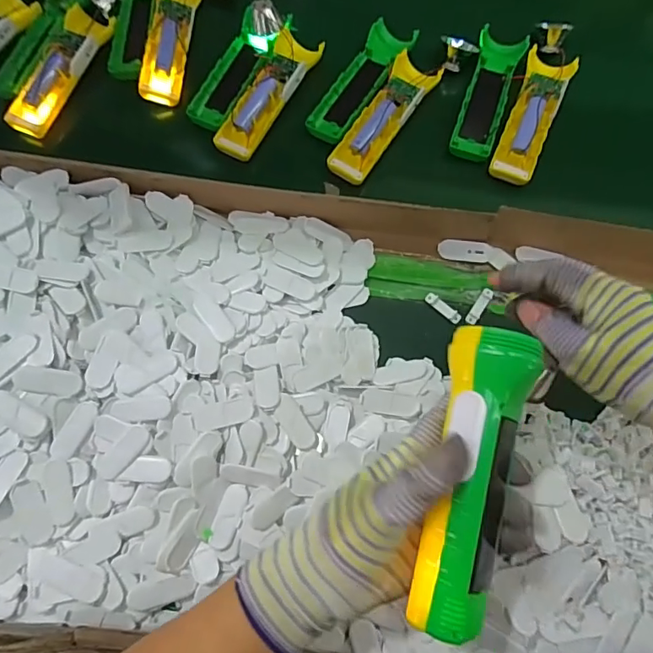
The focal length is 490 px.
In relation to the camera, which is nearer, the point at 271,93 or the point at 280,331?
the point at 280,331

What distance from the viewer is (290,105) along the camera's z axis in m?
0.537

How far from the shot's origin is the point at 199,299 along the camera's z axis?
0.427 metres

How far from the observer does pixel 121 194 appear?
451 mm

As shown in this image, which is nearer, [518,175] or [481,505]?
[481,505]

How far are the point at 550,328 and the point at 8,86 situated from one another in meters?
0.597

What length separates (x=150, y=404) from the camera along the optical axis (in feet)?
1.277

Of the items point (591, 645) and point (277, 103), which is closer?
point (591, 645)

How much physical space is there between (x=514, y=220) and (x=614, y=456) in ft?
0.718

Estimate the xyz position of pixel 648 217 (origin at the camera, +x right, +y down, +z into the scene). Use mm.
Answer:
(595, -202, 911)

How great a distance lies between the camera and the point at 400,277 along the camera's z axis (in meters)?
0.468

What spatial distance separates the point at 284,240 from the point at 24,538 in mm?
317

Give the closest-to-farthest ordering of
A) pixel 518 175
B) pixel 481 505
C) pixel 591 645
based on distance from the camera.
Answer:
pixel 481 505, pixel 591 645, pixel 518 175

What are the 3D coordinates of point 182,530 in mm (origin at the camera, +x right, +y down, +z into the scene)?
(-109, 154, 372)

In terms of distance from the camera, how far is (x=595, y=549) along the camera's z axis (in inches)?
14.49

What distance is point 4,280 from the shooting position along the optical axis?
0.413 metres

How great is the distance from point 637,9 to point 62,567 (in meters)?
1.019

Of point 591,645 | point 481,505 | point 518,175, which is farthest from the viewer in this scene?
point 518,175

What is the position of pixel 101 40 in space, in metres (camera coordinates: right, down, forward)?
(-0.250, -0.319, 0.549)

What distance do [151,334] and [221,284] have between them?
0.241 ft

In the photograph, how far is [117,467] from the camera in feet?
1.253

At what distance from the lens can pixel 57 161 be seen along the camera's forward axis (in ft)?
1.497
